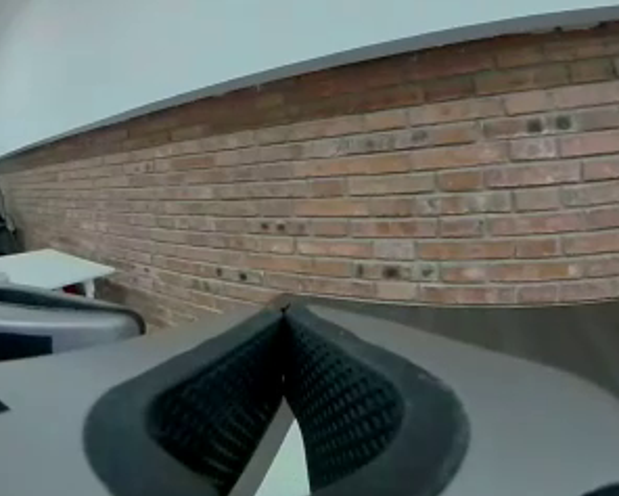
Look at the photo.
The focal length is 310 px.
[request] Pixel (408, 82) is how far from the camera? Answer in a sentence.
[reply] From the lens, pixel (408, 82) is about 28.9 in away.
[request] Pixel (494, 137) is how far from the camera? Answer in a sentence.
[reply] From the lens, pixel (494, 137) is about 27.1 in away.
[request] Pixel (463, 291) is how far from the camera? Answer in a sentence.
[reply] From the lens, pixel (463, 291) is about 32.3 in away.
